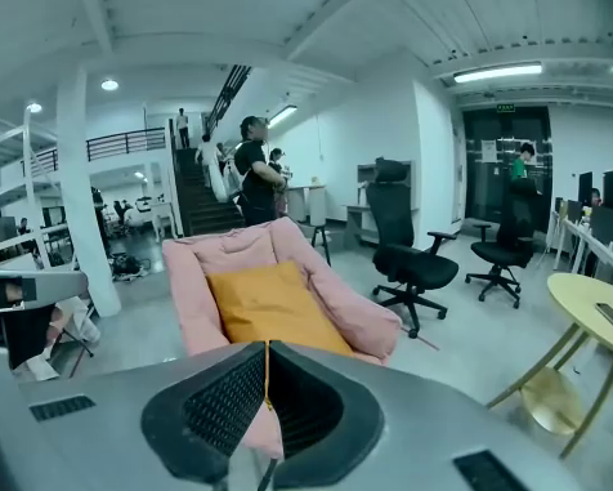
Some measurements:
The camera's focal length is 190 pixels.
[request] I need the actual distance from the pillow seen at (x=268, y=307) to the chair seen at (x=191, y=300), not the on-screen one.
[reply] 0.25 m
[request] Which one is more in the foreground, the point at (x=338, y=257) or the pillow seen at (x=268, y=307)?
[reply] the pillow seen at (x=268, y=307)
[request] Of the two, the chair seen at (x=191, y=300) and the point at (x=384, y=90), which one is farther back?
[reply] the point at (x=384, y=90)
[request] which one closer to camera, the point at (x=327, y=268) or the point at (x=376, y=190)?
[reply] the point at (x=327, y=268)
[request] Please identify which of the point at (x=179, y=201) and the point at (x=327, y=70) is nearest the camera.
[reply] the point at (x=327, y=70)
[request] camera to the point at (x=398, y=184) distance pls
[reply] 1.56 m
